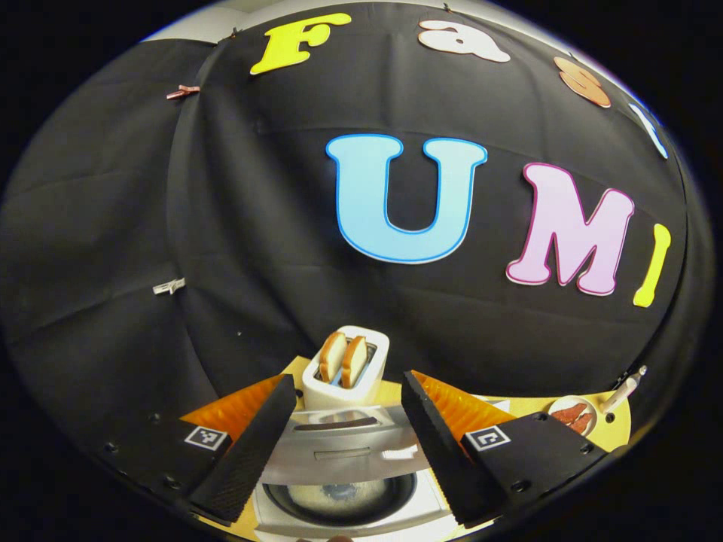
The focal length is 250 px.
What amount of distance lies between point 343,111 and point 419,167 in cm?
22.6

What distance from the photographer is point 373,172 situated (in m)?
0.464

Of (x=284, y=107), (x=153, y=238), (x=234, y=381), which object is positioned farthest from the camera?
(x=234, y=381)

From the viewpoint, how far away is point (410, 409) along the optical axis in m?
0.127

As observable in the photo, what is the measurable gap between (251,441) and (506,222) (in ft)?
1.739

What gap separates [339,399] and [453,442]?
319mm

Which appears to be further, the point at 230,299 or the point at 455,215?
the point at 230,299

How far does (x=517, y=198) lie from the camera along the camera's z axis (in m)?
0.398

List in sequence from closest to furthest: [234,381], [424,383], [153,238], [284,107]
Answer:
1. [424,383]
2. [284,107]
3. [153,238]
4. [234,381]

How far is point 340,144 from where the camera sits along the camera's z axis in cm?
45.5

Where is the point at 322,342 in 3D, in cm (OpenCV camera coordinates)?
(-10.3, 22.2, 62.1)

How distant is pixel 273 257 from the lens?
56.3 centimetres

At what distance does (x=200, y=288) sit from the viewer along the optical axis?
0.619m

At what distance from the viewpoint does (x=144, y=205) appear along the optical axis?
1.449 ft

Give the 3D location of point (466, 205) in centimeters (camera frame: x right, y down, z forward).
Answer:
(21.2, -14.8, 43.5)

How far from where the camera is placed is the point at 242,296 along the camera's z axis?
62.1cm

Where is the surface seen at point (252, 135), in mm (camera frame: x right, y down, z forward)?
(-269, -398, 476)

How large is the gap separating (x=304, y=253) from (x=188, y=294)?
435 mm

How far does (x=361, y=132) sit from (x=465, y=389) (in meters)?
0.781

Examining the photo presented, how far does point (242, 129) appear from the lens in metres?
0.466

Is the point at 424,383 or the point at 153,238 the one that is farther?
the point at 153,238

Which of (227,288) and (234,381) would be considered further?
(234,381)

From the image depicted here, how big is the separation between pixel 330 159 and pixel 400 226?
22.7 centimetres
